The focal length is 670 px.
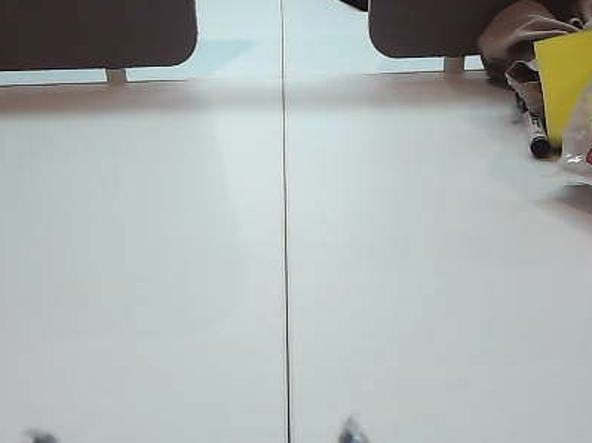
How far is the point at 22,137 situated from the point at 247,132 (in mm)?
223

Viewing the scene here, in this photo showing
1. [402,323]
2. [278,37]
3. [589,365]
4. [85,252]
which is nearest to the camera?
[589,365]

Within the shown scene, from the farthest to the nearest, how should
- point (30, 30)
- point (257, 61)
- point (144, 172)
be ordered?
1. point (257, 61)
2. point (30, 30)
3. point (144, 172)

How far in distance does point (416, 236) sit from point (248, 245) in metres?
0.117

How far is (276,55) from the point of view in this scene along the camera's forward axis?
0.897 metres

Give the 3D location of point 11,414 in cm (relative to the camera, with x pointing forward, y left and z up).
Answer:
(33.3, 14.0, -9.4)

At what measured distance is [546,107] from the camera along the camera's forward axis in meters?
0.593

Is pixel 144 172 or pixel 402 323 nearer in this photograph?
pixel 402 323

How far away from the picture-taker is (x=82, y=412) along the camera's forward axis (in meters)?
0.334

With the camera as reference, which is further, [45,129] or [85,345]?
[45,129]

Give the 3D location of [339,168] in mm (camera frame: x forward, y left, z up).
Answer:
(577, -37, 46)

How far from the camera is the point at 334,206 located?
0.517 m

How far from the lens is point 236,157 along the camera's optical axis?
60.0 cm

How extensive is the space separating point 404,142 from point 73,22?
1.334ft

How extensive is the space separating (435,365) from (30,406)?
0.206 m

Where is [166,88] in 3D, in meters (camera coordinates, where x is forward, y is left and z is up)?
(0.784, 0.153, 0.158)

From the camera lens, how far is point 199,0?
1252 millimetres

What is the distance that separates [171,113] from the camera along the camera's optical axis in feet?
2.314

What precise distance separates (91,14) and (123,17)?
0.037m

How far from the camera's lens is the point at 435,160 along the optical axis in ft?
1.922

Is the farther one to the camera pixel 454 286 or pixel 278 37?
pixel 278 37

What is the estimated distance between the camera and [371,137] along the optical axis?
636mm

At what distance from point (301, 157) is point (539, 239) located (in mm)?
215
